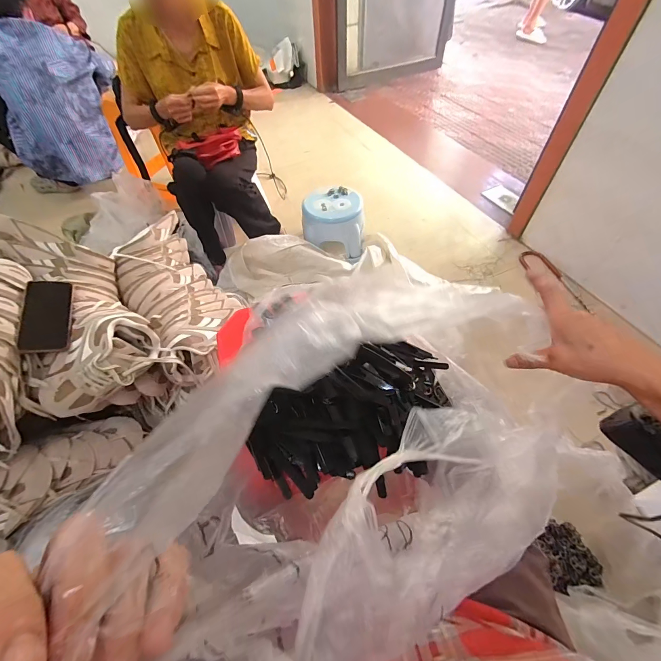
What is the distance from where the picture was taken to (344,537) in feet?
0.60

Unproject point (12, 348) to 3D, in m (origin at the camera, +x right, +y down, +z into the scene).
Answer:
(-0.577, 0.033, 0.575)

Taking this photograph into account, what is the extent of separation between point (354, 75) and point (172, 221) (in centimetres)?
217.5

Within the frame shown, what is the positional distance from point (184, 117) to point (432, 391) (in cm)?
110.0

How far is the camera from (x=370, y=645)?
0.16m

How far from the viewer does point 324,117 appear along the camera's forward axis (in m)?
2.14

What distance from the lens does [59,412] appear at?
62.8 centimetres

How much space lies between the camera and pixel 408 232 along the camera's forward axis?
1.47 metres

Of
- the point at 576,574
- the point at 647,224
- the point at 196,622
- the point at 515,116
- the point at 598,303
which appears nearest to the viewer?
the point at 196,622

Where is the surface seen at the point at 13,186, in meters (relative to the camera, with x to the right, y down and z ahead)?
(-1.792, -0.813, 1.795)

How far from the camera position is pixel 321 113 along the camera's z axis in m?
2.20

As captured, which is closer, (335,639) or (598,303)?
(335,639)

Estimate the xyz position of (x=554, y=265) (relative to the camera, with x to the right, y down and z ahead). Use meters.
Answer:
(0.883, -0.256, 1.252)

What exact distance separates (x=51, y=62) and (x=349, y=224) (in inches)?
59.87

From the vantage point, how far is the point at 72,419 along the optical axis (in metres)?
0.72

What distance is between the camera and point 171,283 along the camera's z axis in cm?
76.9

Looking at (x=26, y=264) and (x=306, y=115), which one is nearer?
(x=26, y=264)

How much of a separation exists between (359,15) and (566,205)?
203.3 centimetres

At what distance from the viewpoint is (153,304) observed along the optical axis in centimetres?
74.7

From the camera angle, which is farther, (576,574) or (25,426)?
(576,574)

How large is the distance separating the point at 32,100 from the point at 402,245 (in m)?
1.74

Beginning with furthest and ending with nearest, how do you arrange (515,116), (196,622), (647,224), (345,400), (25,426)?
1. (515,116)
2. (647,224)
3. (25,426)
4. (345,400)
5. (196,622)

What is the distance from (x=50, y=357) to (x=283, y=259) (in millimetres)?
727
